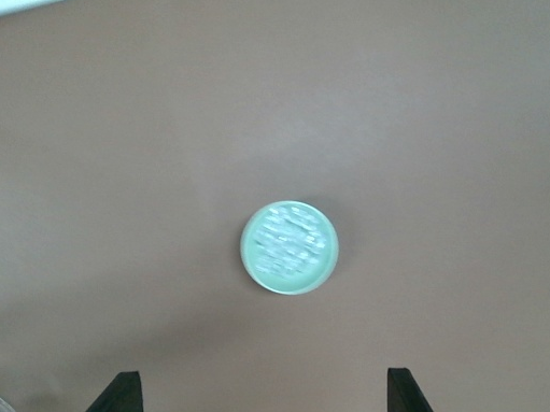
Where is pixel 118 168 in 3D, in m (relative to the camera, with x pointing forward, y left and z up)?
(0.638, 0.234, 0.056)

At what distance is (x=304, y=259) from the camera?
0.62 meters

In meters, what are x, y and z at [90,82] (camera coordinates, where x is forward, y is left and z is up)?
(0.633, 0.271, 0.182)

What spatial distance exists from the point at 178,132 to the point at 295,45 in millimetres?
221

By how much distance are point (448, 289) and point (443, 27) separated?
0.41 meters

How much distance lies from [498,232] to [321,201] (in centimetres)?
29.6

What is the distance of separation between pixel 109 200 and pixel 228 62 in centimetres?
27.5

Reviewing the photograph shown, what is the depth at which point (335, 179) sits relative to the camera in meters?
0.65

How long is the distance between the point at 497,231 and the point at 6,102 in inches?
30.68

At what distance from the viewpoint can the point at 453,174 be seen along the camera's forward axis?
65.2cm

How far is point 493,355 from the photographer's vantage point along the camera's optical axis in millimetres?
665

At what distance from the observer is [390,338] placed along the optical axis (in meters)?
0.66

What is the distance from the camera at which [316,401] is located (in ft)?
2.16

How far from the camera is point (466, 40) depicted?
0.65 metres

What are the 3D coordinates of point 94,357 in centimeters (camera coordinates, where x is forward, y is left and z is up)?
(64.7, 28.1, -23.7)

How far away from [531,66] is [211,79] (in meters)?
0.50

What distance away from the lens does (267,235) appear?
0.62 meters

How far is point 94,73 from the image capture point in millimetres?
633
